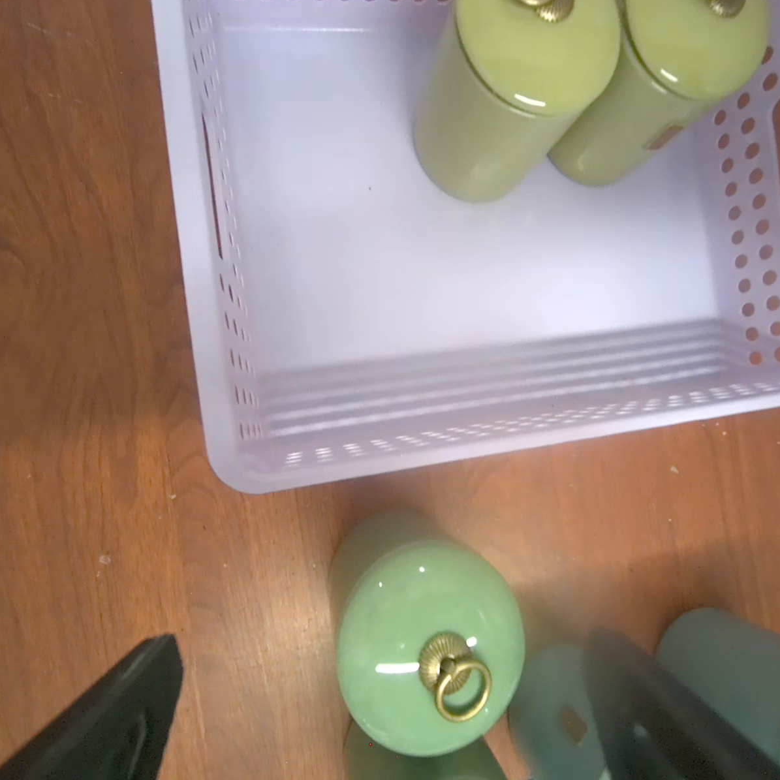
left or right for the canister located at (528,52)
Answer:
right
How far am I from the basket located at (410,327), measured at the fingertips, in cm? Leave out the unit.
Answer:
19.6
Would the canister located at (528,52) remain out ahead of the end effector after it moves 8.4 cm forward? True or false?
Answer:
True.
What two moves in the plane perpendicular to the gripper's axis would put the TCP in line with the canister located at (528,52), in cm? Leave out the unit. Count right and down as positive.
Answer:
6.2, -12.7
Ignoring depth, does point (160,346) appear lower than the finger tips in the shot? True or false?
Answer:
False.
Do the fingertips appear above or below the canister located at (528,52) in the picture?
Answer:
Below.
